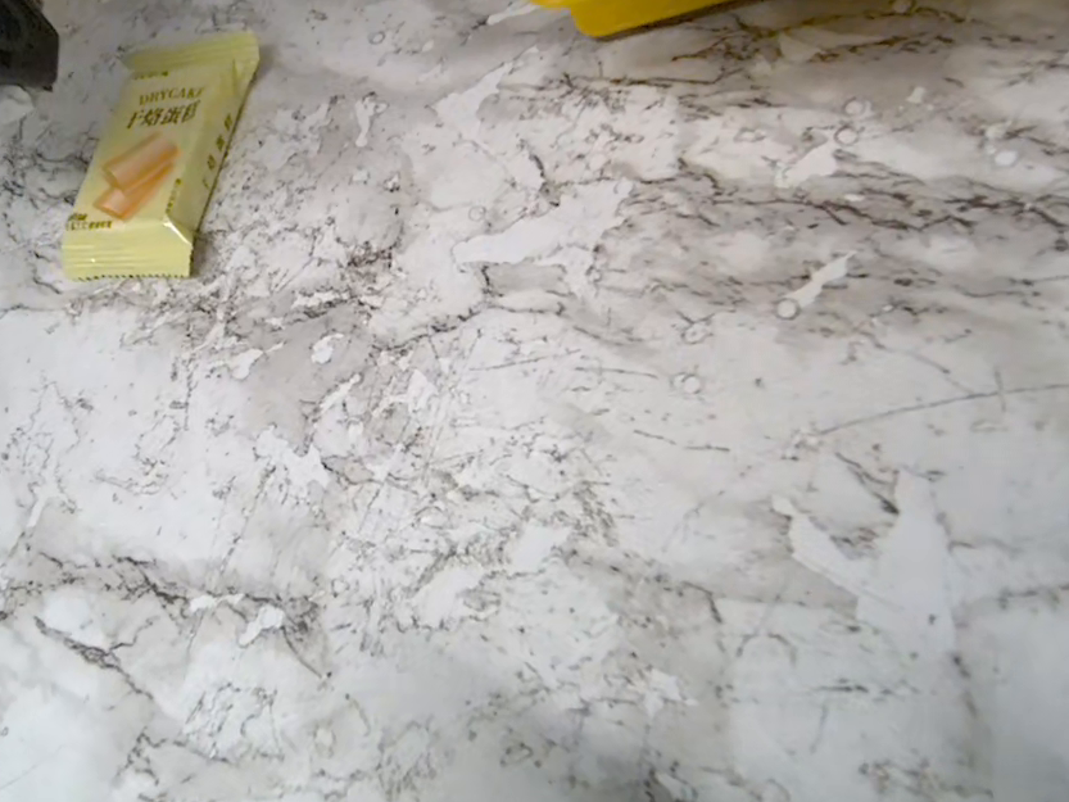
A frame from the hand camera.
### The pale yellow packet seen at [170, 132] — real length? I need it in cm.
8.5

